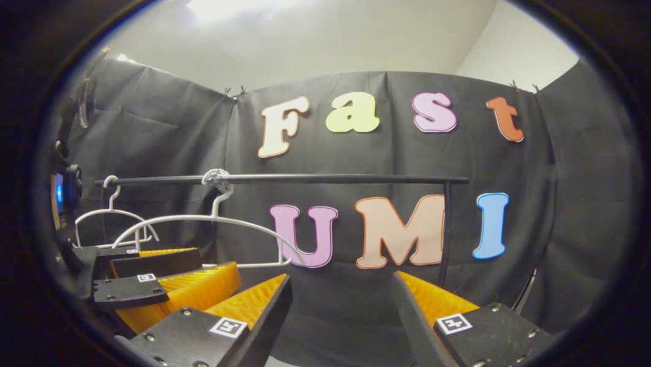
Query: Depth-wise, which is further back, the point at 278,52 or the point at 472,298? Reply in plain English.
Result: The point at 278,52 is the more distant one.
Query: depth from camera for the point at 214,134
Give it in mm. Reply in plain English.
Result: Roughly 943 mm from the viewpoint.
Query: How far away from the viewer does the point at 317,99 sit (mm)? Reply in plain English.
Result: 906 mm or so.
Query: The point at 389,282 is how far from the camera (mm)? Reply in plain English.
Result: 637 mm from the camera.
